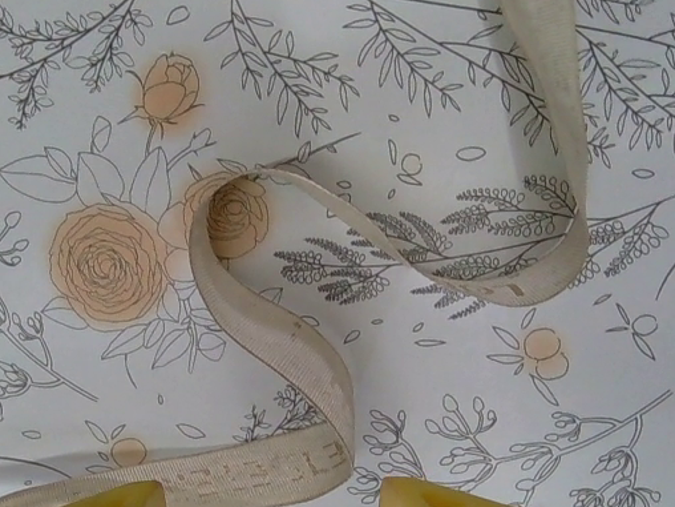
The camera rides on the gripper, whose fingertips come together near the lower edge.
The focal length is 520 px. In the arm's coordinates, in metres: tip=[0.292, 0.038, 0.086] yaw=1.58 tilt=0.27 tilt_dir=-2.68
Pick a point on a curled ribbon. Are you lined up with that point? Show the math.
Curled ribbon: pixel (263, 475)
Spot straight below the gripper: (294, 389)
Error right in the image ≈ -0.012 m
Error up in the image ≈ -0.037 m
Image right, in the arm's axes = (cos(yaw), sin(yaw)) = (cos(1.58), sin(1.58)) = (-0.009, 1.000)
Image up, in the arm's axes = (-sin(yaw), cos(yaw)) = (-1.000, -0.009)
Move = error right · image right + error up · image up = -0.012 · (-0.009, 1.000) + (-0.037) · (-1.000, -0.009) = (0.037, -0.012) m
New position = tip + move = (0.292, 0.038) + (0.037, -0.012) = (0.329, 0.026) m
Length of the move = √(0.037² + (-0.012)²) = 0.039 m
Lined up (within 0.02 m)? 0.039 ≥ 0.02, so no
